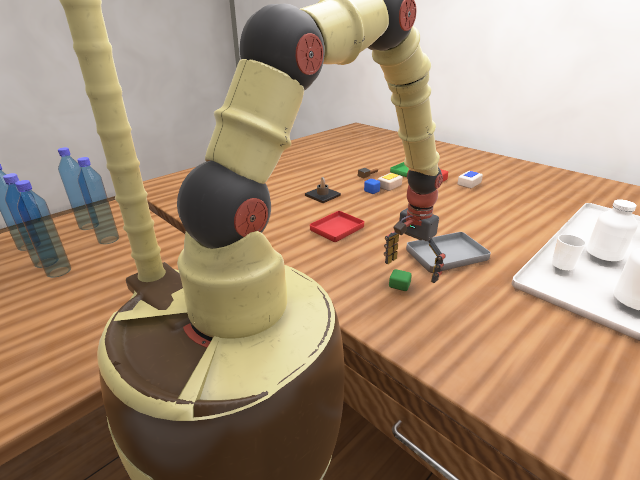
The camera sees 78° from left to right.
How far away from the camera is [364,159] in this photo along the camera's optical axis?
2.080m

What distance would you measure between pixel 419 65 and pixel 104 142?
547 mm

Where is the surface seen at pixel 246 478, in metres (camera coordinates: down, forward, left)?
(0.324, 0.539, 0.100)

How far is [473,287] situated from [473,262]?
0.397ft

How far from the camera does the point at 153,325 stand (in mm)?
625

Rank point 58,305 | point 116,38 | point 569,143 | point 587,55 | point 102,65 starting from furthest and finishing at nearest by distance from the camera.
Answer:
point 116,38
point 569,143
point 587,55
point 58,305
point 102,65

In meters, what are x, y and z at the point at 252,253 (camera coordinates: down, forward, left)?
(0.018, 0.540, 0.092)

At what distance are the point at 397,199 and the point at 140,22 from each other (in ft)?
9.062

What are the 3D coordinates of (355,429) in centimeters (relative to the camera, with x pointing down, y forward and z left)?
(73.2, 153.3, -13.7)

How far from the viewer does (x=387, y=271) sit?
3.923 ft

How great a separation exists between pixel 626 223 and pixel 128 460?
4.361 ft

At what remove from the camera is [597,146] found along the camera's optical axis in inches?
75.49

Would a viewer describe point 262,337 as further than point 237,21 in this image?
No

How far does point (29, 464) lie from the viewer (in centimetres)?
142.2

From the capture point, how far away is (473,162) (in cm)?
203.0

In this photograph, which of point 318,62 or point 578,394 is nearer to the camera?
point 318,62

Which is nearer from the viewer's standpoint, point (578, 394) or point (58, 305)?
point (578, 394)

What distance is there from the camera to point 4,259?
1.266 meters

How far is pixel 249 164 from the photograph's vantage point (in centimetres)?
51.2

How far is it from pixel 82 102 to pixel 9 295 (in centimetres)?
247.7

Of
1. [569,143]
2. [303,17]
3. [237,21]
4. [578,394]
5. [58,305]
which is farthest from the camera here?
[237,21]

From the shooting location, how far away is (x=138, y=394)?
496mm

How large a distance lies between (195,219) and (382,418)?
75.0 cm
